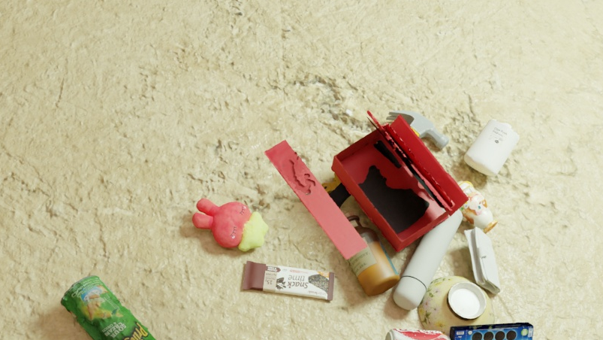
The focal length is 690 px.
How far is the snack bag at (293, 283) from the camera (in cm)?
121.0
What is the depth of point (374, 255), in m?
1.206
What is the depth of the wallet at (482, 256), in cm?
128.6
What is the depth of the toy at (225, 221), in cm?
121.8
